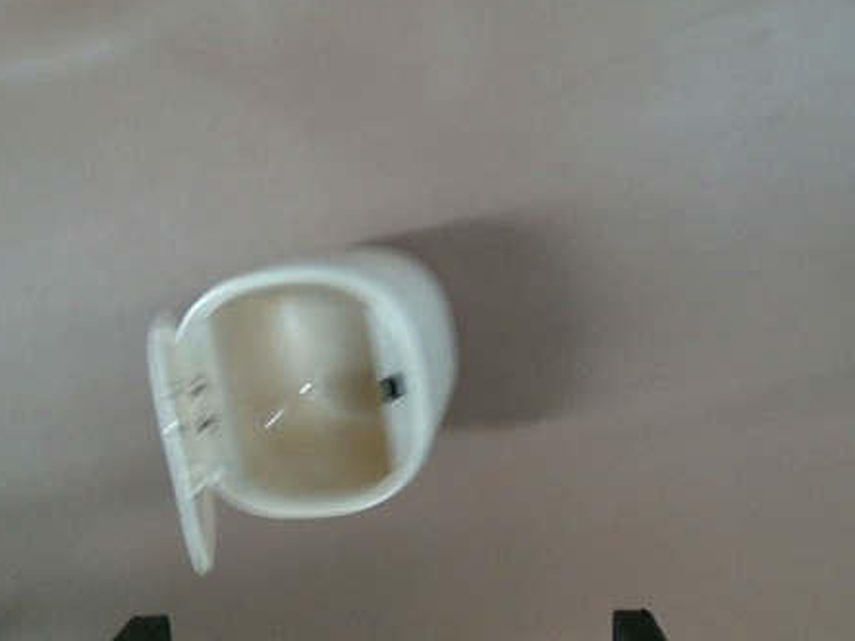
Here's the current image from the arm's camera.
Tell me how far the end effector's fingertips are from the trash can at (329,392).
354 mm.
